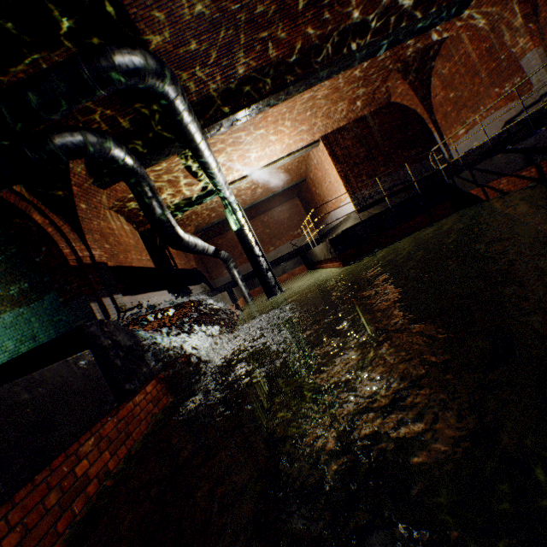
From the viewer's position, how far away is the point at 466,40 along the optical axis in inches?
380

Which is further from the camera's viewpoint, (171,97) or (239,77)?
(239,77)

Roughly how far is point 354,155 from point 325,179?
2.16 metres

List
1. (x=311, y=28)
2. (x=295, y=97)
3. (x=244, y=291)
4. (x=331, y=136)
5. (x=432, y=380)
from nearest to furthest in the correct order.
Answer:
(x=311, y=28), (x=432, y=380), (x=295, y=97), (x=331, y=136), (x=244, y=291)

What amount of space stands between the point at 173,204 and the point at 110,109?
6.21 m

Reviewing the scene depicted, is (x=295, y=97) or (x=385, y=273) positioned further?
(x=385, y=273)

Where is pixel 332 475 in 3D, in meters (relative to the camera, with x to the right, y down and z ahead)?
(1.37, 4.65, 6.29)

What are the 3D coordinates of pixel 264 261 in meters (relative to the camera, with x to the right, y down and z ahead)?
(-0.42, -0.58, 12.73)

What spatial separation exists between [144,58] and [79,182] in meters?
3.95

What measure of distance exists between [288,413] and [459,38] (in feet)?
47.8

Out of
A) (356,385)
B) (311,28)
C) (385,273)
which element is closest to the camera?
(311,28)

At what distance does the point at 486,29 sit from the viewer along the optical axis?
8.45 meters

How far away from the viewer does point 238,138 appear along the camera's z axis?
9945 millimetres

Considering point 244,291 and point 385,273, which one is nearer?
point 385,273

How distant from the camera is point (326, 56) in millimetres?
7504

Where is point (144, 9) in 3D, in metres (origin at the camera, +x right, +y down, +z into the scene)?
(-2.15, -4.38, 4.55)

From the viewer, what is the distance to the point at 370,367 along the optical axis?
980 centimetres

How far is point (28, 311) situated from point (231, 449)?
22.5 ft

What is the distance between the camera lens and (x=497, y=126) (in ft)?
32.9

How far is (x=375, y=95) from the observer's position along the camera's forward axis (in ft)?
38.5

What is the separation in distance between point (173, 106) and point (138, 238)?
7215mm

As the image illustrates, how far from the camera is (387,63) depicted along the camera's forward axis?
9.90m

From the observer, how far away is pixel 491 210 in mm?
9172
